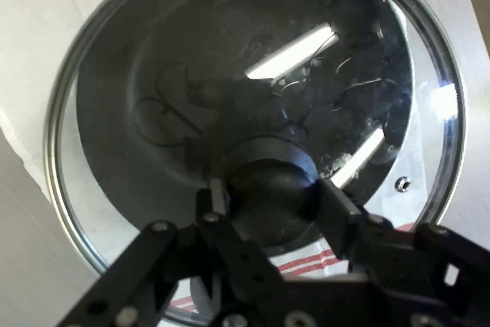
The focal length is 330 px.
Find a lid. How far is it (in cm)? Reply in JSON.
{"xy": [322, 90], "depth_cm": 20.3}
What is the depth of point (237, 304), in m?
0.089
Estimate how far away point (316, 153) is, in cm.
21.1
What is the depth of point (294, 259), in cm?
41.1
